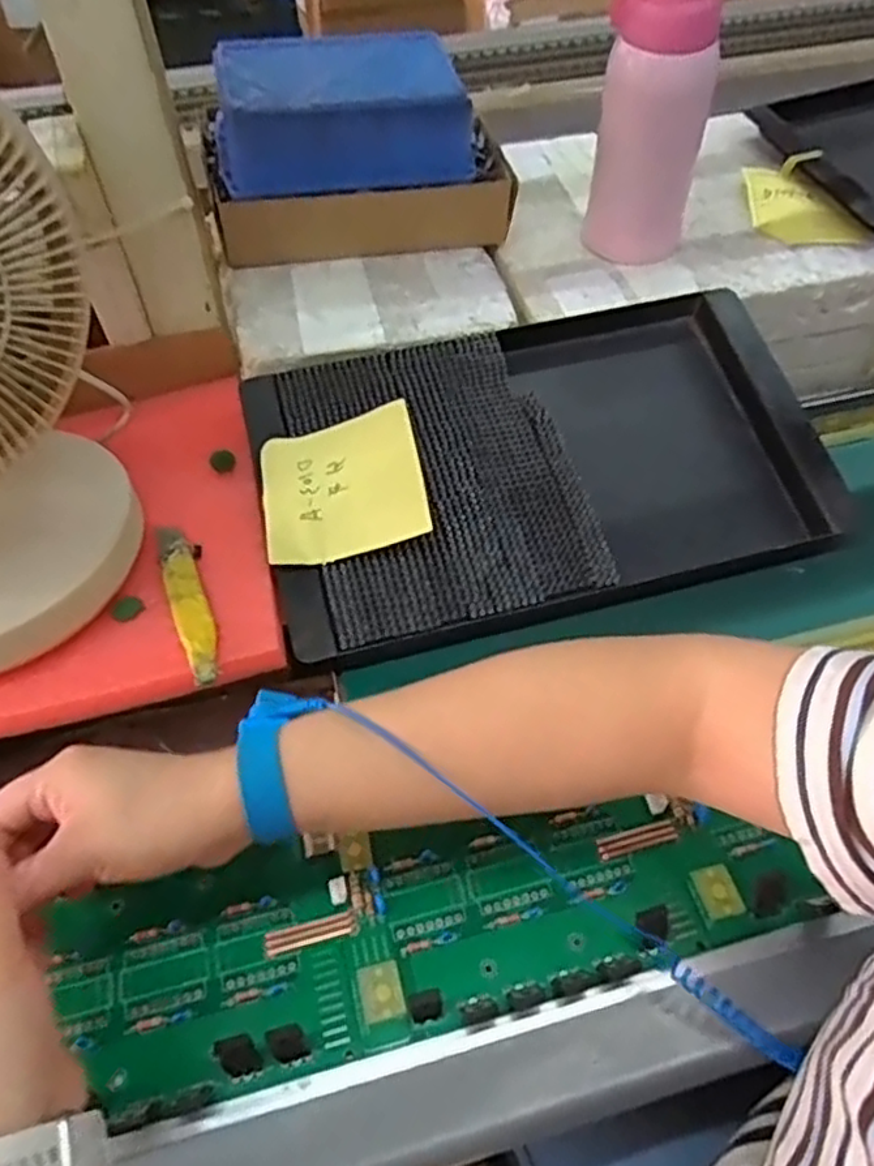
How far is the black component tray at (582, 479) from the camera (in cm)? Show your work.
Opposite edges: (274, 587), (832, 460)
Physical size ≈ 39.8 cm
Apparent size = √((832 − 274)² + (587 − 460)²) = 572 px
Focal length ≈ 790 px
Distance from the camera = focal length × physical size / apparent size = 790 × 39.8 / 572 = 55.0 cm
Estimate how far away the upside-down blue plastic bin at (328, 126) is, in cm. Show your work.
Opposite edges: (215, 124), (472, 110)
Physical size ≈ 20.3 cm
Apparent size = √((472 − 215)² + (124 − 110)²) = 257 px
Distance from the camera = focal length × physical size / apparent size = 790 × 20.3 / 257 = 62.4 cm
